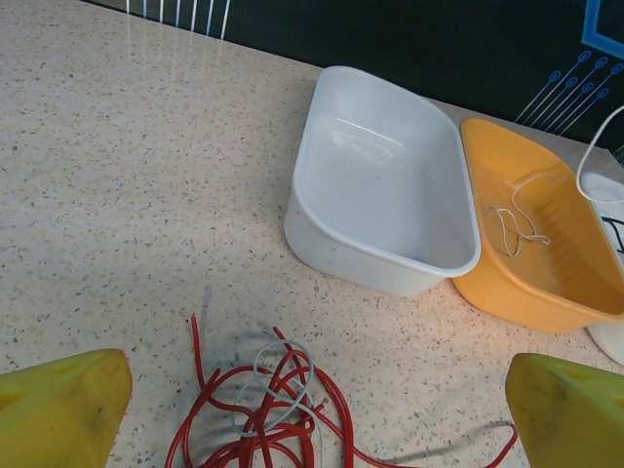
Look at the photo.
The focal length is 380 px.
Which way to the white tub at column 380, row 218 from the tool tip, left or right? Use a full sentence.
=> Aligning the TCP with the white tub at column 380, row 218 requires a shift to the right.
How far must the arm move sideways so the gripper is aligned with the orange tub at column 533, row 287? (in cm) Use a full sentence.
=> Relative to the jaws, the side-to-side position of the orange tub at column 533, row 287 is 17.1 centimetres to the right.
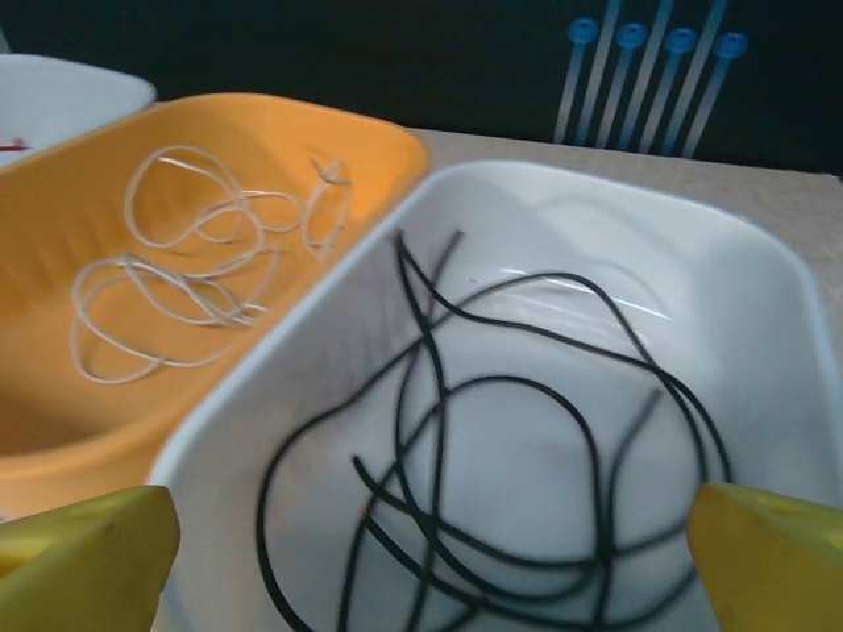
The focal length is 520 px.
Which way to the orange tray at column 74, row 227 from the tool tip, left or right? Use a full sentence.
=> Aligning the TCP with the orange tray at column 74, row 227 requires a shift to the left.
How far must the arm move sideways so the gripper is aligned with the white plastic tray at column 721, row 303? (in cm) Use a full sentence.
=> Relative to the jaws, the side-to-side position of the white plastic tray at column 721, row 303 is 13.3 centimetres to the right.
